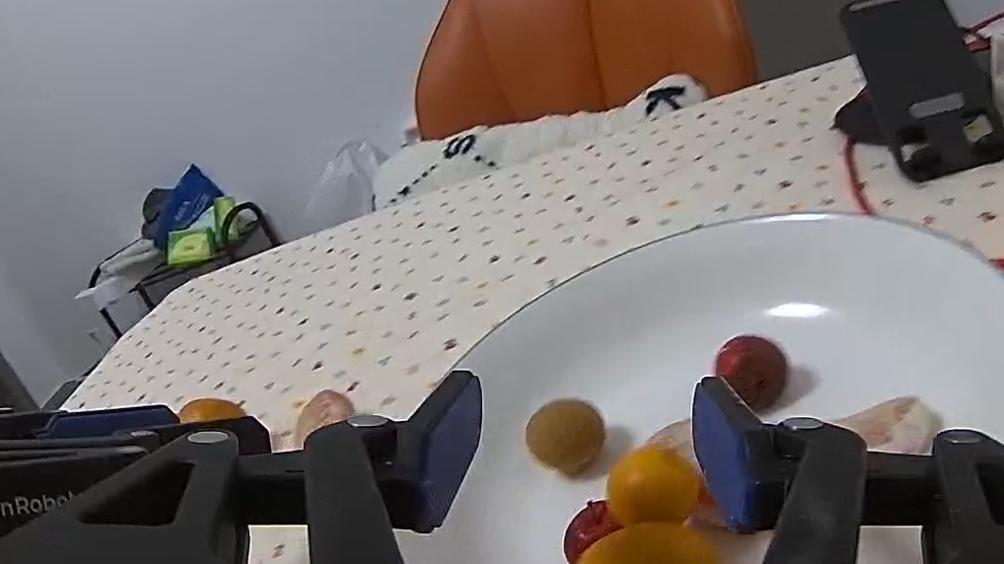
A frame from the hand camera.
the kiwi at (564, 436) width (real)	2.6 cm.
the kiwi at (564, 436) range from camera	24.1 cm.
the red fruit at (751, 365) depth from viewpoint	23.4 cm.
